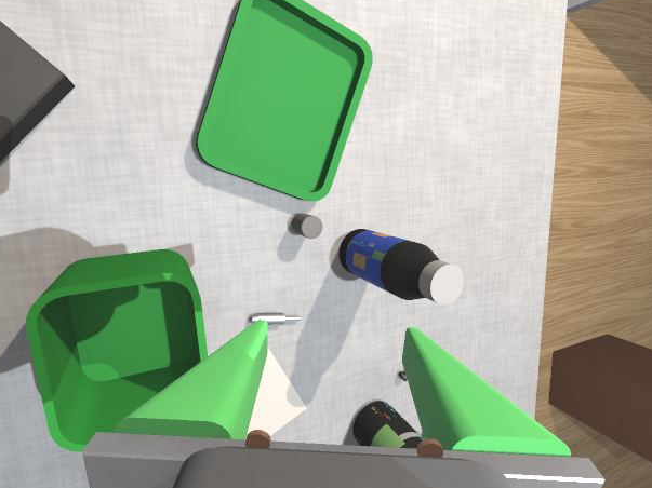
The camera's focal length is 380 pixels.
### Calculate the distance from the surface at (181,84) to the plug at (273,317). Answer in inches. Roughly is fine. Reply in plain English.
The surface at (181,84) and the plug at (273,317) are 8 in apart.

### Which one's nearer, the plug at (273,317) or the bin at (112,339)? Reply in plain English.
Of the plug at (273,317) and the bin at (112,339), the shallower in depth is the bin.

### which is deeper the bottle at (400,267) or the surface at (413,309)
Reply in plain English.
Comparing the surface at (413,309) and the bottle at (400,267), the more distant object is the surface at (413,309).

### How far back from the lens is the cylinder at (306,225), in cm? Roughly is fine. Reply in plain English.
The camera sees the cylinder at (306,225) at a depth of 33 cm.

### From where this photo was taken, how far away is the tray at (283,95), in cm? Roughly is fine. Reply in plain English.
The tray at (283,95) appears at a camera distance of 33 cm.

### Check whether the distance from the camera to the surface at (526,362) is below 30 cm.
no

